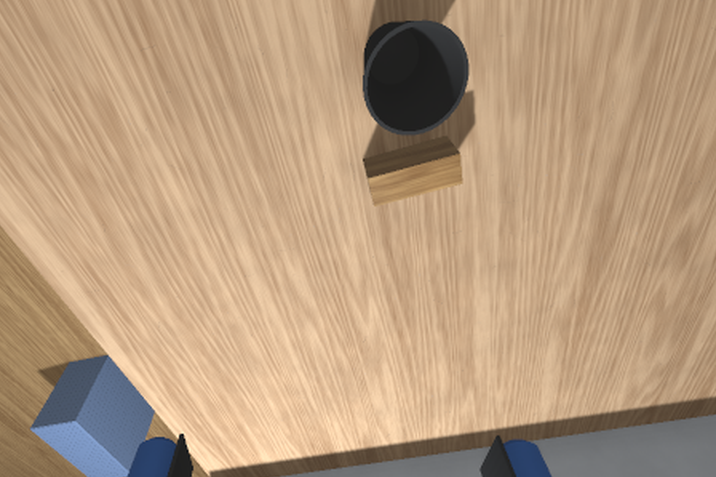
closer_to_gripper the cup at column 413, row 76 or the point at column 159, row 266: the cup at column 413, row 76
distance, fingertips to the block at column 413, row 170: 31.4 cm
